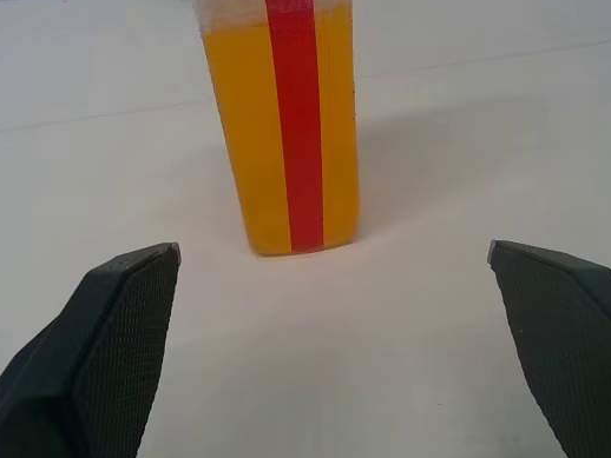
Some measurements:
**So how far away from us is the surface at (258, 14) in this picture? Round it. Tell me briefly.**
13 cm or so.

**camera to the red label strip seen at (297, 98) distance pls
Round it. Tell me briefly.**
Close to 14 cm.

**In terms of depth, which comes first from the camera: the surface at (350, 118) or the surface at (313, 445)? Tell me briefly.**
Pretty sure it's the surface at (313, 445).

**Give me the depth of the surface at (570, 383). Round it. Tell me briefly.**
It's about 7 cm away.

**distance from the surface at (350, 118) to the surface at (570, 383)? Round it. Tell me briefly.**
About 10 cm apart.

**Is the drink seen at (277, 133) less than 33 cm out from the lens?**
yep

